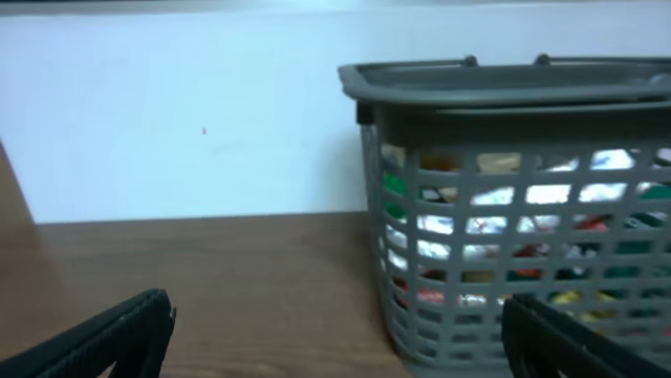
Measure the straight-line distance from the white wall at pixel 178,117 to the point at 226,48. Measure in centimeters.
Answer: Approximately 14.3 cm
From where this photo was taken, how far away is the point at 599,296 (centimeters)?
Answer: Approximately 27.5 cm
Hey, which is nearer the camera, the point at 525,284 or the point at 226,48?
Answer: The point at 525,284
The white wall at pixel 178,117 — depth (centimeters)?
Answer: Approximately 57.2 cm
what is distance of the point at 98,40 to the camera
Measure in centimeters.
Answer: Approximately 52.0 cm
